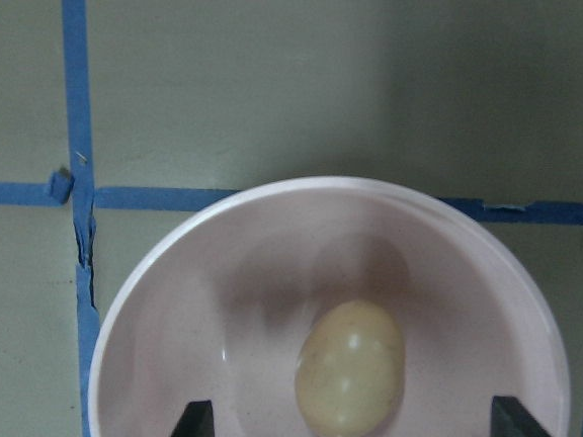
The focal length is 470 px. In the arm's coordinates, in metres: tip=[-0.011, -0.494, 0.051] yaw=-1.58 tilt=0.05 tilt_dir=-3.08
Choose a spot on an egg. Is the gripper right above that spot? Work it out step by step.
Egg: pixel (348, 383)
Spot straight below the gripper: (345, 390)
Error right in the image ~ 0.001 m
Error up in the image ~ 0.003 m
Image right, in the arm's axes = (cos(yaw), sin(yaw)) = (cos(-1.58), sin(-1.58)) = (-0.009, -1.000)
Image up, in the arm's axes = (-sin(yaw), cos(yaw)) = (1.000, -0.009)
Move = error right * image right + error up * image up = 0.001 * (-0.009, -1.000) + 0.003 * (1.000, -0.009) = (0.003, -0.001) m
New position = tip + move = (-0.011, -0.494) + (0.003, -0.001) = (-0.008, -0.495) m
Length of the move = sqrt(0.003**2 + (-0.001)**2) = 0.003 m
Lined up (within 0.02 m)? 0.003 < 0.02, so yes
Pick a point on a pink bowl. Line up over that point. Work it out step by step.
Pink bowl: pixel (210, 321)
Spot straight below the gripper: (345, 390)
Error right in the image ~ -0.055 m
Error up in the image ~ 0.019 m
Image right, in the arm's axes = (cos(yaw), sin(yaw)) = (cos(-1.58), sin(-1.58)) = (-0.009, -1.000)
Image up, in the arm's axes = (-sin(yaw), cos(yaw)) = (1.000, -0.009)
Move = error right * image right + error up * image up = -0.055 * (-0.009, -1.000) + 0.019 * (1.000, -0.009) = (0.019, 0.055) m
New position = tip + move = (-0.011, -0.494) + (0.019, 0.055) = (0.008, -0.439) m
Length of the move = sqrt(0.019**2 + 0.055**2) = 0.058 m
Lined up to begin with (within 0.02 m)? 0.058 >= 0.02, so no
